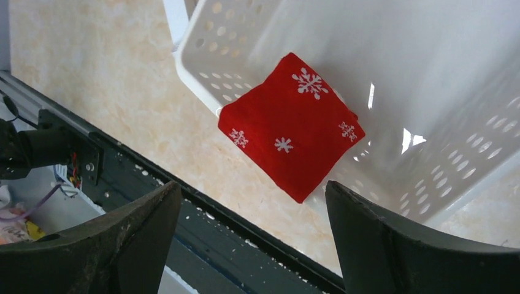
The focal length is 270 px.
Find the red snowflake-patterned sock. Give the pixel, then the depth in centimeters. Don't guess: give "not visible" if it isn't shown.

x=291, y=125, 17.3 cm

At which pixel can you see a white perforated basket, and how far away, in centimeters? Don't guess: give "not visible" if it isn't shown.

x=196, y=73, 20.9 cm

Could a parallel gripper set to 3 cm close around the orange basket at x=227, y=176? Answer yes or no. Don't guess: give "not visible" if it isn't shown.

not visible

